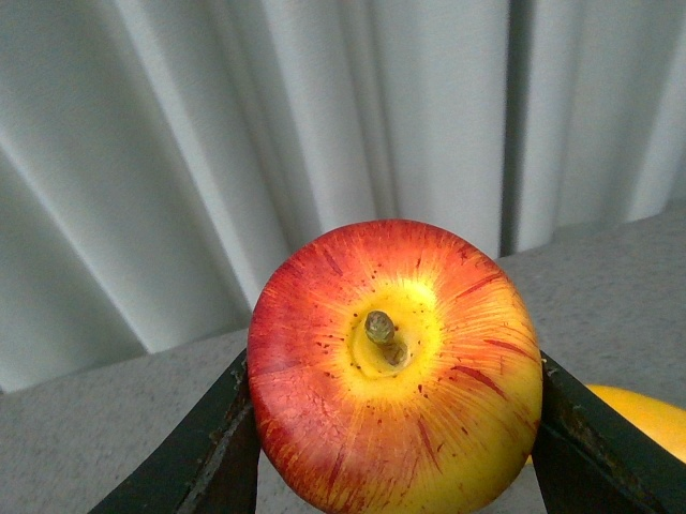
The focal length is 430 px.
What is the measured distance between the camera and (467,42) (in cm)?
28.3

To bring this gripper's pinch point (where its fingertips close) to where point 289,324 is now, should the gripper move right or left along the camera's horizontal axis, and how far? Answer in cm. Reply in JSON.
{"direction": "left", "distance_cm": 1.9}

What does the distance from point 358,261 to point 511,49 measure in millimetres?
299

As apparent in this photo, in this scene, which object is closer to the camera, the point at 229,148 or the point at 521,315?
the point at 521,315

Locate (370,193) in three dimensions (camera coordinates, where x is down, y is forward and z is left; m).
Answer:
(-0.059, 0.362, -0.023)

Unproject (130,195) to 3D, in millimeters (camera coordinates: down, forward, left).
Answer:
(-52, 325, 162)

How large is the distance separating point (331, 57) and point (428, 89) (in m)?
0.077

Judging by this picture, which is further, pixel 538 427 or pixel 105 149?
pixel 105 149

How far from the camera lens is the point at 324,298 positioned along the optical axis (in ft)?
0.282

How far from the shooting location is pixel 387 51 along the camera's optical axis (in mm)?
304

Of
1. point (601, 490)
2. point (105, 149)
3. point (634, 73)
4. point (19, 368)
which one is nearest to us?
point (601, 490)

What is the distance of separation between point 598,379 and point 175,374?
13.55 inches

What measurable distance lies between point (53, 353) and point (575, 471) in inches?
17.87

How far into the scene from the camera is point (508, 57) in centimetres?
31.7

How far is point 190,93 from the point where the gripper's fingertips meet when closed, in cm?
24.0

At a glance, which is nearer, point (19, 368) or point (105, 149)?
point (105, 149)

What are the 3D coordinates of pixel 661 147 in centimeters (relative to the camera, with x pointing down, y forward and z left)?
(-10.4, 37.9, -28.6)

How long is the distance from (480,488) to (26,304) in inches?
16.45

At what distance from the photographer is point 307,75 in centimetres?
28.2

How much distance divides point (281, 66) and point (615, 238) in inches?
14.01

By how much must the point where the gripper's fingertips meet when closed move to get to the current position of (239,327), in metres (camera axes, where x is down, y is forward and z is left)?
(0.042, 0.325, 0.112)

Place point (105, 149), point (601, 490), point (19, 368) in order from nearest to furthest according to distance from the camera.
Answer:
1. point (601, 490)
2. point (105, 149)
3. point (19, 368)

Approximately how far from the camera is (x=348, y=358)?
3.16 inches

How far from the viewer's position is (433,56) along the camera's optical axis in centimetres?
29.6

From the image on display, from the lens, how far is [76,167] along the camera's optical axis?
0.292 m

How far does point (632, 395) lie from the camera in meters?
0.251

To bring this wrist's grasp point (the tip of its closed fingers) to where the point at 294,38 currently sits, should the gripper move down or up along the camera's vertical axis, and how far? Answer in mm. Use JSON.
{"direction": "up", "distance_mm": 162}
